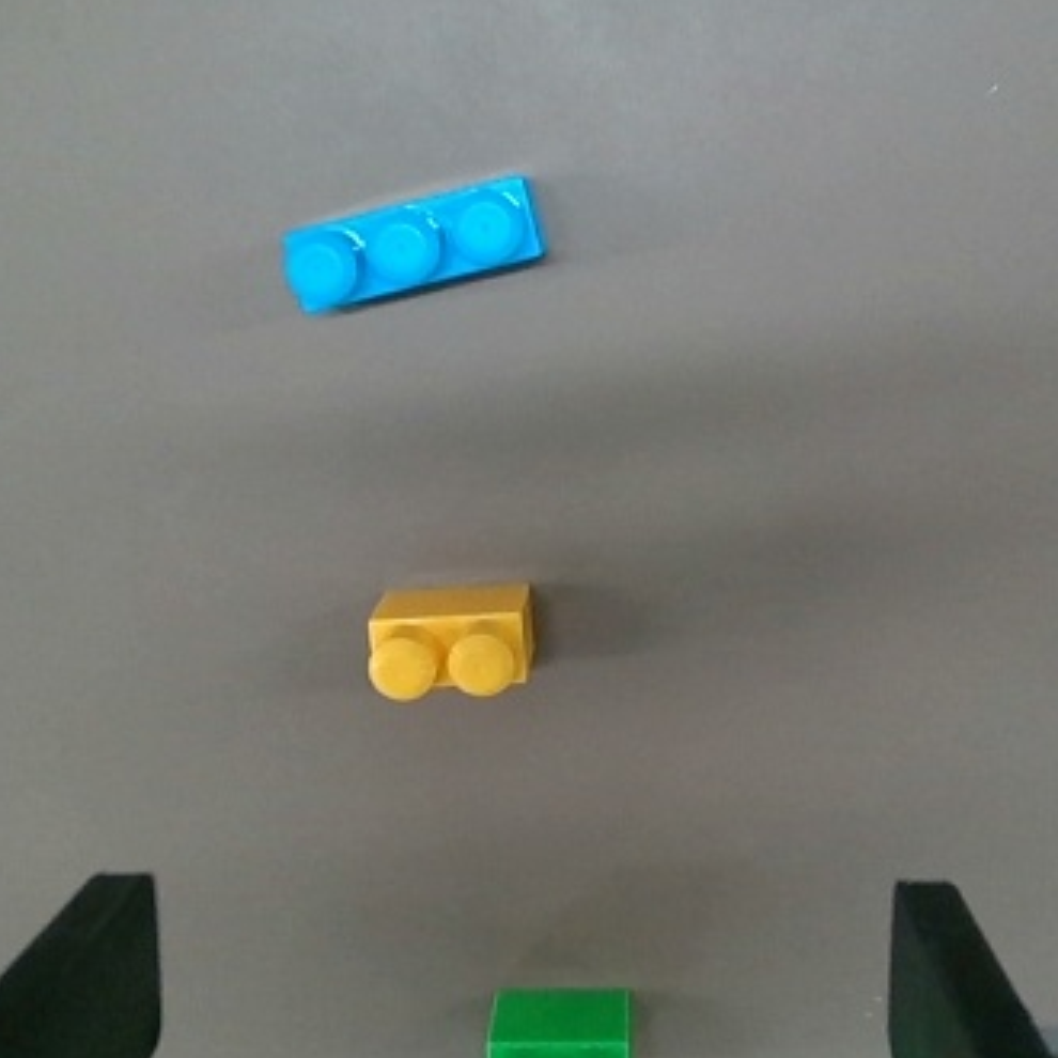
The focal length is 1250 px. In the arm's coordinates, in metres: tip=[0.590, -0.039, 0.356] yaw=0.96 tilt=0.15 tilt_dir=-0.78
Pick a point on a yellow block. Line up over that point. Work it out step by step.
Yellow block: at (460, 639)
Where the gripper would land: (606, 383)
Error right in the picture: about -0.059 m
Error up in the picture: about -0.095 m
Picture right, in the arm's axes = (cos(yaw), sin(yaw)) = (cos(0.96), sin(0.96)) = (0.574, 0.819)
Picture up, in the arm's axes = (-sin(yaw), cos(yaw)) = (-0.819, 0.574)
Move = error right * picture right + error up * picture up = -0.059 * (0.574, 0.819) + (-0.095) * (-0.819, 0.574) = (0.044, -0.103) m
Goal = tip + move = (0.590, -0.039) + (0.044, -0.103) = (0.634, -0.142) m
Distance to move = sqrt(0.044^2 + (-0.103)^2) = 0.112 m
Lined up already (within 0.02 m)? 0.112 >= 0.02, so no
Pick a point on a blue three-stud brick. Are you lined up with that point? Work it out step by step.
Blue three-stud brick: at (482, 229)
Where the gripper would land: (606, 383)
Error right in the picture: about -0.043 m
Error up in the picture: about 0.066 m
Picture right, in the arm's axes = (cos(yaw), sin(yaw)) = (cos(0.96), sin(0.96)) = (0.574, 0.819)
Picture up, in the arm's axes = (-sin(yaw), cos(yaw)) = (-0.819, 0.574)
Move = error right * picture right + error up * picture up = -0.043 * (0.574, 0.819) + 0.066 * (-0.819, 0.574) = (-0.079, 0.003) m
Goal = tip + move = (0.590, -0.039) + (-0.079, 0.003) = (0.511, -0.036) m
Distance to move = sqrt((-0.079)^2 + 0.003^2) = 0.079 m
Lined up (within 0.02 m)? 0.079 >= 0.02, so no
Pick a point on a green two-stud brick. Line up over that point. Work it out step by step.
Green two-stud brick: at (553, 1040)
Where the gripper would land: (606, 383)
Error right in the picture: about -0.029 m
Error up in the picture: about -0.290 m
Picture right, in the arm's axes = (cos(yaw), sin(yaw)) = (cos(0.96), sin(0.96)) = (0.574, 0.819)
Picture up, in the arm's axes = (-sin(yaw), cos(yaw)) = (-0.819, 0.574)
Move = error right * picture right + error up * picture up = -0.029 * (0.574, 0.819) + (-0.290) * (-0.819, 0.574) = (0.221, -0.190) m
Goal = tip + move = (0.590, -0.039) + (0.221, -0.190) = (0.811, -0.229) m
Distance to move = sqrt(0.221^2 + (-0.190)^2) = 0.291 m
Lined up already (within 0.02 m)? 0.291 >= 0.02, so no
